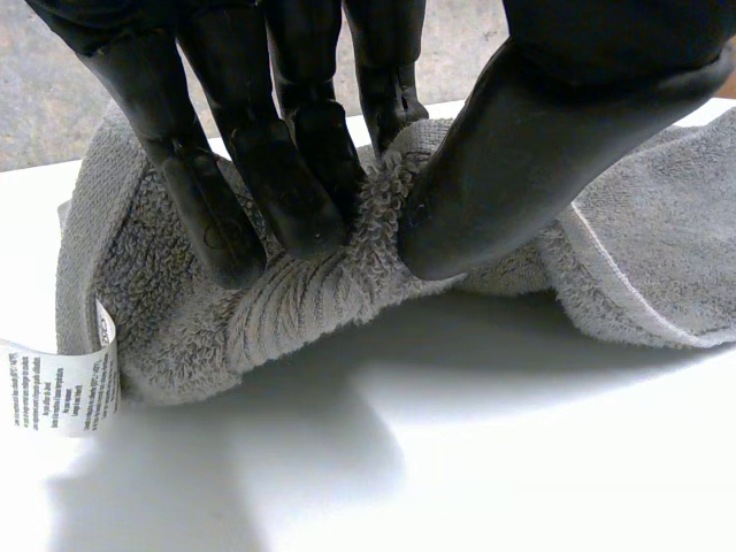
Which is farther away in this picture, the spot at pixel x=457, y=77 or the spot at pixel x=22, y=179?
spot at pixel x=457, y=77

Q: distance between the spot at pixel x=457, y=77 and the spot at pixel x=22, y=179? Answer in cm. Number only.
69.5

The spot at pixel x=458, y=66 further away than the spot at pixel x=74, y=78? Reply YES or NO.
YES

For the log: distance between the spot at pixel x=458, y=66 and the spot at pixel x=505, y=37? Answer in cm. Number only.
11.9

